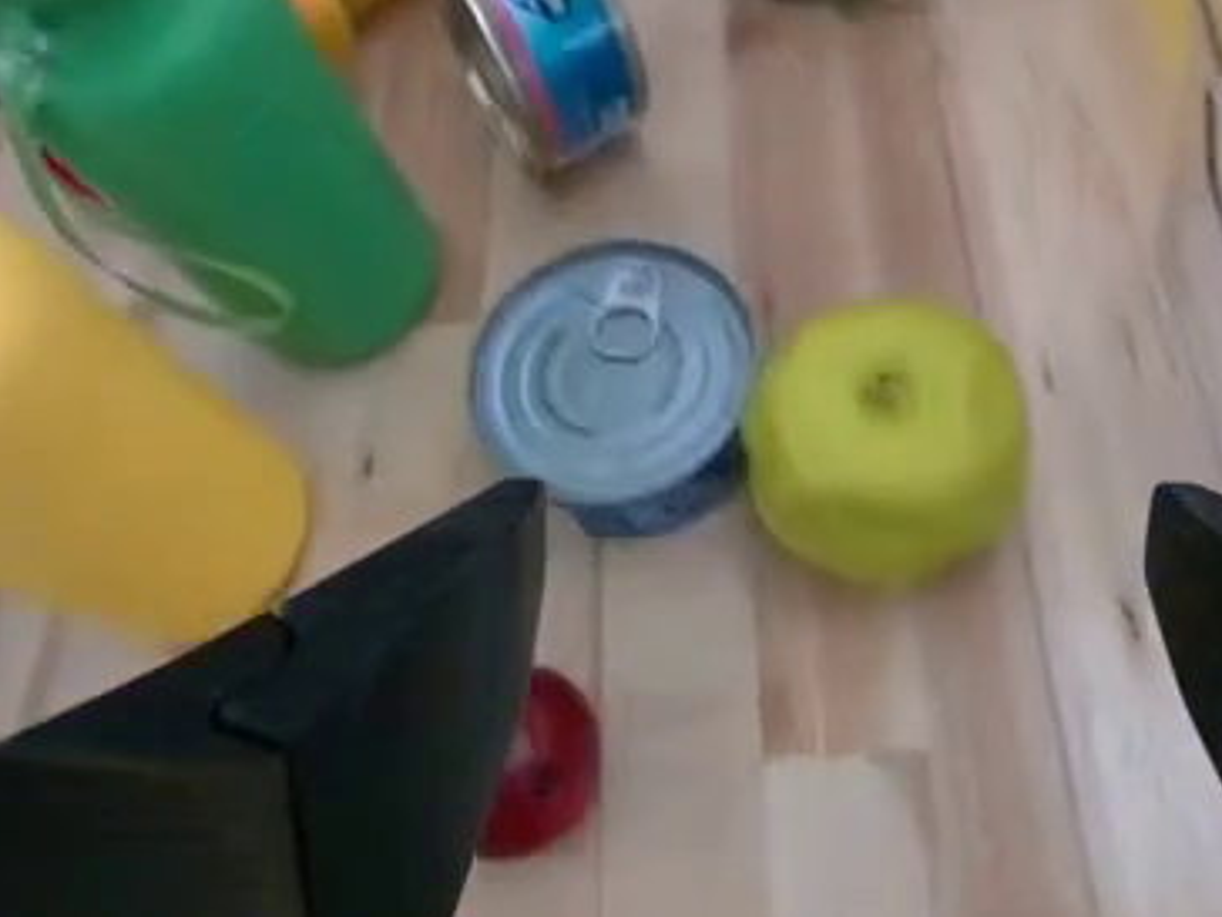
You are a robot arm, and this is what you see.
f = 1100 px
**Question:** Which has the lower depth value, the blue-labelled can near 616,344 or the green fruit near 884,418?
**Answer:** The green fruit

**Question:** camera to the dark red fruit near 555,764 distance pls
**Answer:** 263 mm

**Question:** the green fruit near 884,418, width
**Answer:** 69 mm

